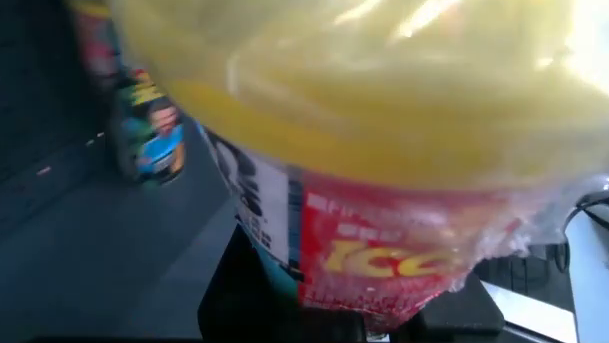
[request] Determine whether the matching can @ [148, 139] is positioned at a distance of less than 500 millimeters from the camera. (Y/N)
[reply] Y.
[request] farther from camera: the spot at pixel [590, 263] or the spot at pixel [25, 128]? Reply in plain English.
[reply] The spot at pixel [590, 263].
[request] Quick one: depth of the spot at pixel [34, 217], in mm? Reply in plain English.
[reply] I'd estimate 325 millimeters.
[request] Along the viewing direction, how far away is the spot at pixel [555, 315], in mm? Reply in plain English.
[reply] Approximately 440 millimeters.
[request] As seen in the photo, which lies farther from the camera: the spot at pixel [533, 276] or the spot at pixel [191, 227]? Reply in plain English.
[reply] The spot at pixel [533, 276] is further away.
